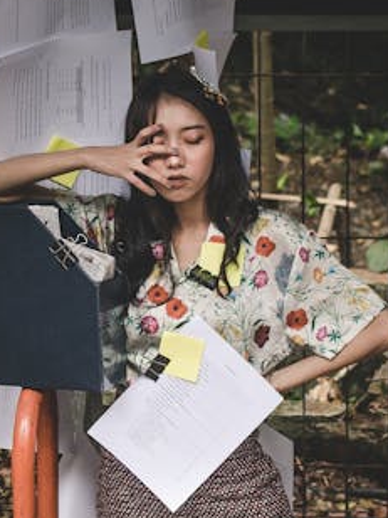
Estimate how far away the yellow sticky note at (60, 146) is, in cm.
364.3
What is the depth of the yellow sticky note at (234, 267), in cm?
335.7
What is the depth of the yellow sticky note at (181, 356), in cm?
330.9
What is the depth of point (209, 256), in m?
3.332
